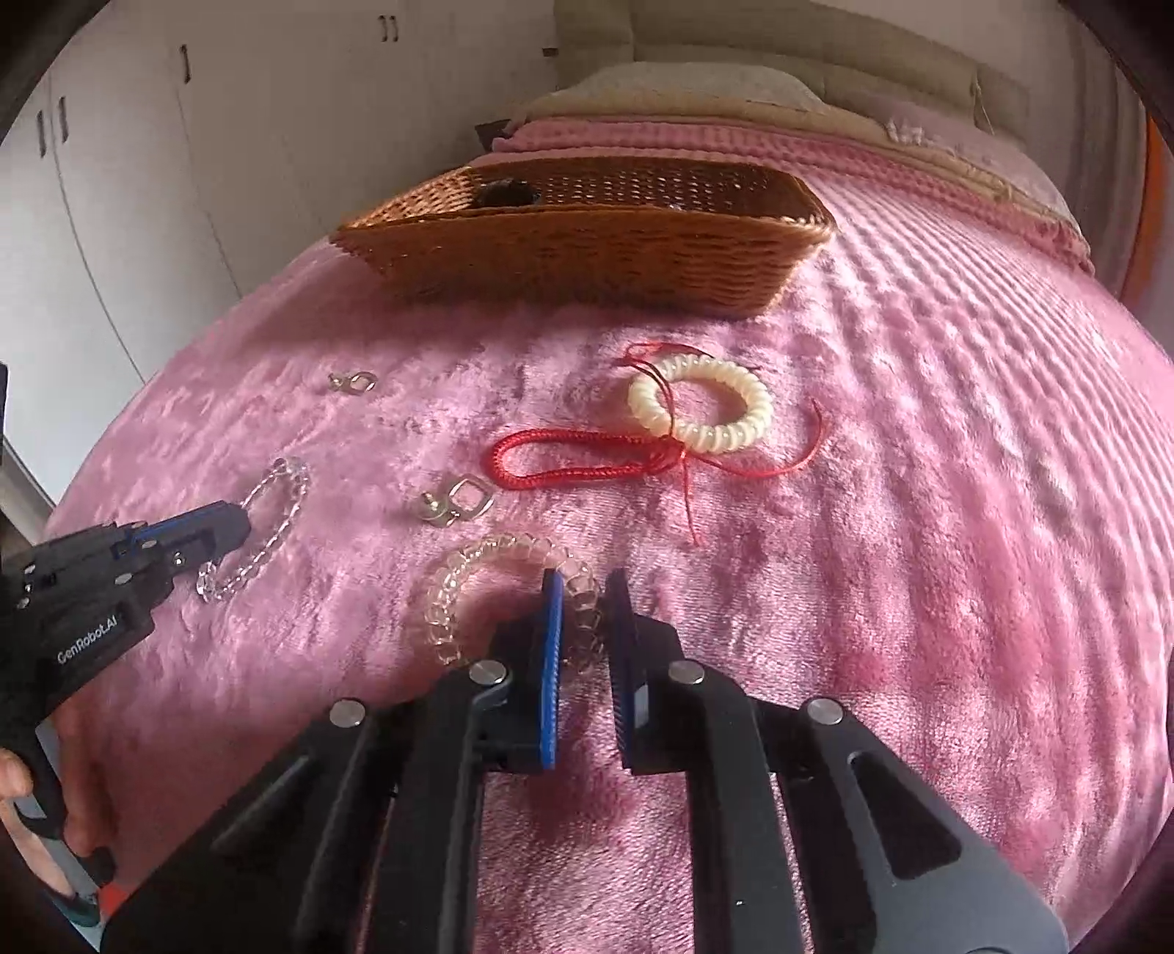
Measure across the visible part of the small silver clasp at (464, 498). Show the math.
True size ~ 2.7 cm
Opposite edges: (420, 519), (492, 486)
Apparent size = sqrt((492 - 420)**2 + (519 - 486)**2) = 79 px
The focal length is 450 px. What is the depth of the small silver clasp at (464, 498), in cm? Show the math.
Depth = focal length * true size / apparent size = 450 * 2.7 / 79 = 15.4 cm
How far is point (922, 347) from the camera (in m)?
0.197
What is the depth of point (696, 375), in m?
0.181
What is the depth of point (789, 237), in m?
0.158
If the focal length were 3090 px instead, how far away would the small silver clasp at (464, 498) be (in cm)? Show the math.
Depth = focal length * true size / apparent size = 3090 * 2.7 / 79 = 105.6 cm
